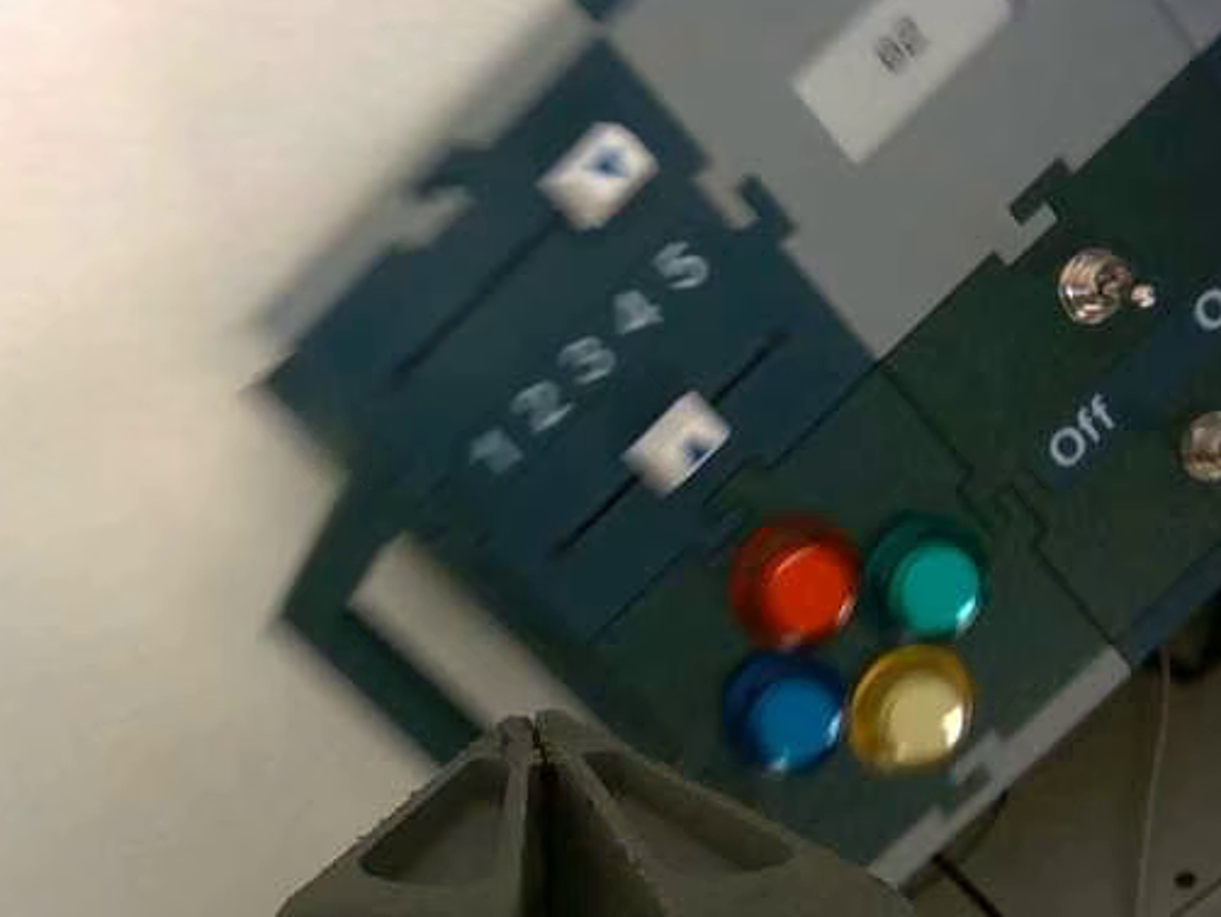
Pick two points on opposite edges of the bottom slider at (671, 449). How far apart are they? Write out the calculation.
Real size ≈ 2.4 cm
Edge pixels: (641, 480), (713, 408)
Apparent size = √((713 − 641)² + (480 − 408)²) = 102 px
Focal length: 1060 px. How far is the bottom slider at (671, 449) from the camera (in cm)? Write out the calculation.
Distance from the camera = focal length × real size ÷ apparent size = 1060 × 2.4 ÷ 102 = 24.9 cm
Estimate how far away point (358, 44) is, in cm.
30.5
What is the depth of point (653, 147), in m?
0.235
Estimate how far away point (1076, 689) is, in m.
0.274
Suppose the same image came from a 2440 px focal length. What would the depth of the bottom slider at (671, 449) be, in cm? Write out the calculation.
Distance from the camera = focal length × real size ÷ apparent size = 2440 × 2.4 ÷ 102 = 57.4 cm
